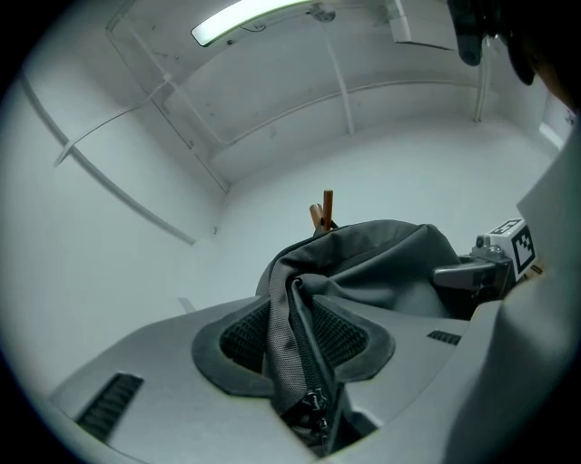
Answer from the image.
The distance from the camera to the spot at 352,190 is 94.8 cm.
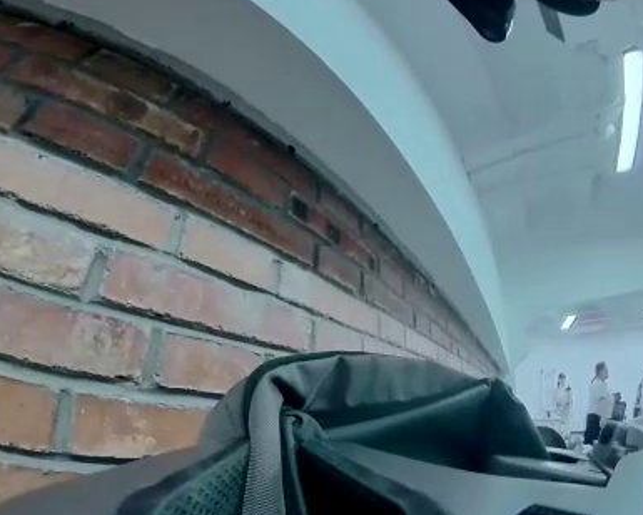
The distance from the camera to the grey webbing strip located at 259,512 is 6.3 cm.
